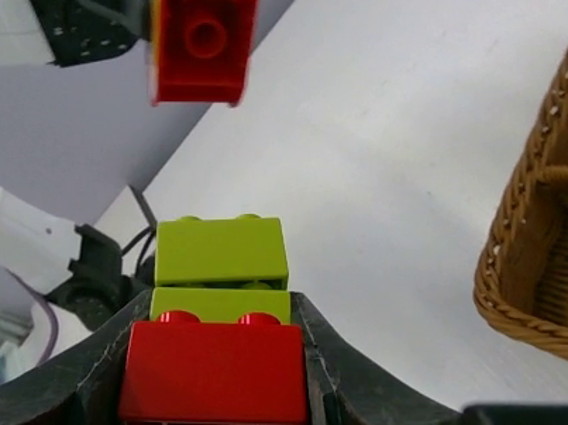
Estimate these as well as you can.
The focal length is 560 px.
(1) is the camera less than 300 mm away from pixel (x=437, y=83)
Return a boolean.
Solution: false
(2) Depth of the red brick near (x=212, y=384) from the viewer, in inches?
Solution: 3.8 in
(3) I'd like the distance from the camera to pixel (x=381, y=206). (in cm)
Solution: 51.3 cm
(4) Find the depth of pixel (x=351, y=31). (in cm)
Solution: 67.7 cm
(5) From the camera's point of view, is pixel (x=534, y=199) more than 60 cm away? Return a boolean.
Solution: false
